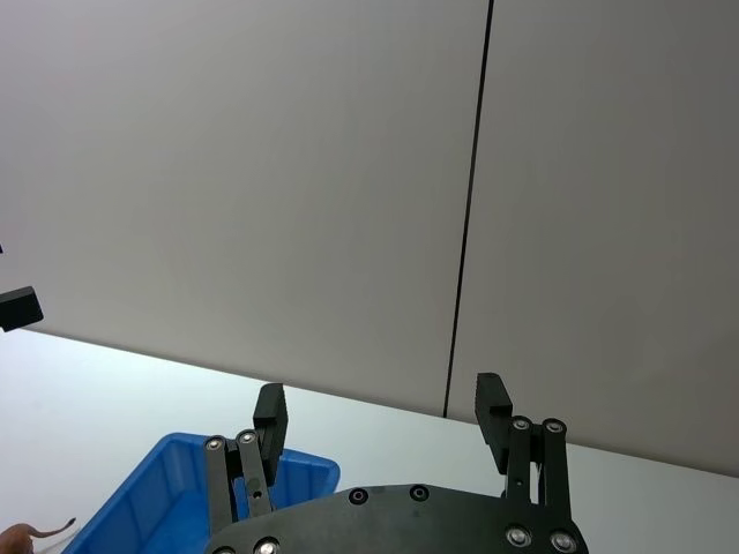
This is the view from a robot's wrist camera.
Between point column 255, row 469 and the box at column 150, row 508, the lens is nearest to point column 255, row 469.
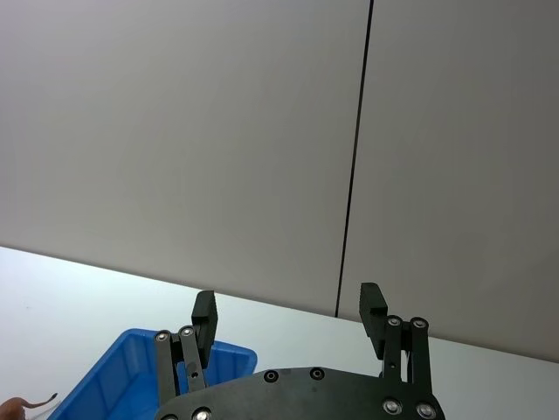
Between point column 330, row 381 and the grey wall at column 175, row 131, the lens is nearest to point column 330, row 381.
